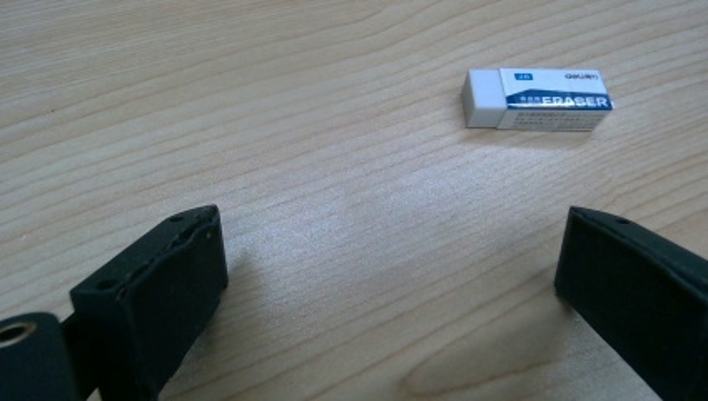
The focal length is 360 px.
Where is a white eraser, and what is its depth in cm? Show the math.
Pixel: (535, 99)
Endpoints: (537, 69), (537, 129)
Span in the image = 129 - 69 = 60 px
Actual span ≈ 1.9 cm
Depth = focal length × actual span / span in the image = 360 × 1.9 / 60 = 11.4 cm
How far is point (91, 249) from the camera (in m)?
0.104
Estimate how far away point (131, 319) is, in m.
0.056
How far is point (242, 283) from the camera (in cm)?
10.0
